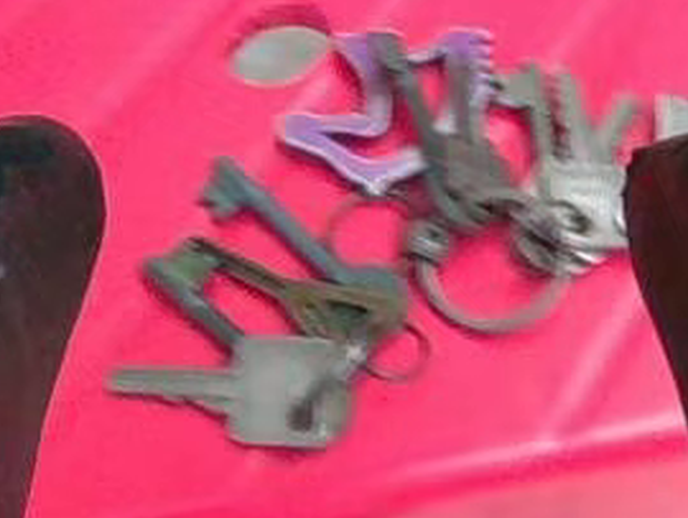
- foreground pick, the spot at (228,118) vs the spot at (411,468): spot at (411,468)
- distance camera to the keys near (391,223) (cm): 23.9
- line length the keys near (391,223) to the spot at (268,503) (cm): 6.9
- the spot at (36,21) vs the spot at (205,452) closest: spot at (205,452)
